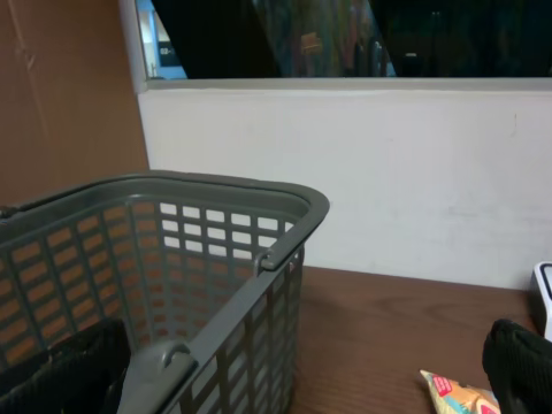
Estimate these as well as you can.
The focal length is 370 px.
[INFO] the surface at [207, 263] distance from lens: 49 centimetres
[INFO] the surface at [523, 244] ↔ the surface at [465, 38] distance: 38 centimetres
[INFO] est. distance the surface at [390, 267] to the surface at [351, 381]: 29 centimetres
[INFO] camera depth of the surface at [351, 381]: 50 centimetres
[INFO] the surface at [200, 166] depth: 79 centimetres
[INFO] depth reading for the surface at [523, 244]: 64 centimetres
